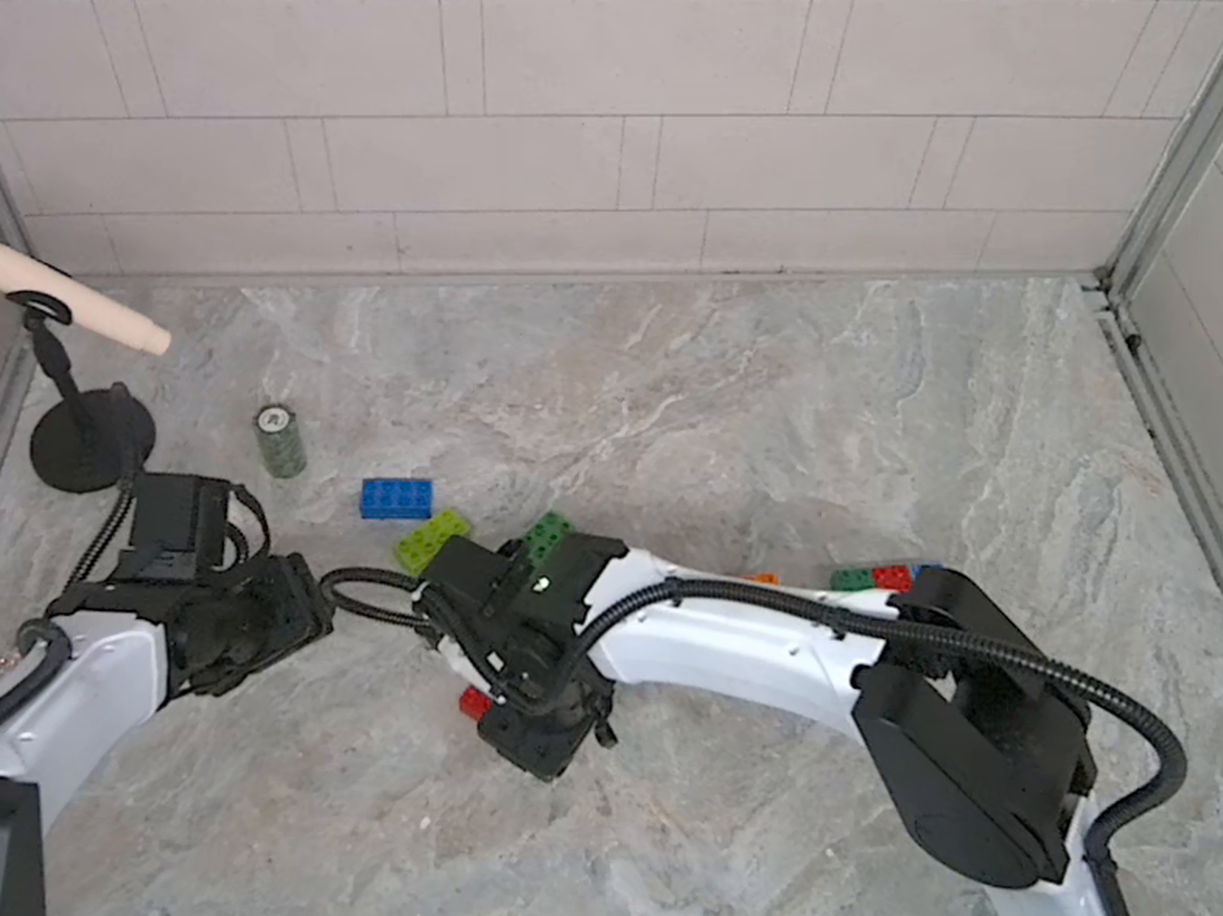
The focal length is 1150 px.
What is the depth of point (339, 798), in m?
0.864
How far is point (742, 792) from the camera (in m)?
0.873
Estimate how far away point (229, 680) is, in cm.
80.9
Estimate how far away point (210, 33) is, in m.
1.022
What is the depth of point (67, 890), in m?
0.825
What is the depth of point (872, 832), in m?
0.853
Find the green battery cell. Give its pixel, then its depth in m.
(277, 428), 1.012 m
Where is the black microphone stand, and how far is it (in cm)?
(92, 442), 105.9 cm
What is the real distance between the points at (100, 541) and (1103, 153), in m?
0.976
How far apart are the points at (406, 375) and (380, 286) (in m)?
0.124
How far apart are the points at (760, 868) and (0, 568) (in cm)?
66.9
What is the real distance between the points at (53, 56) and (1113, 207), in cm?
104.1
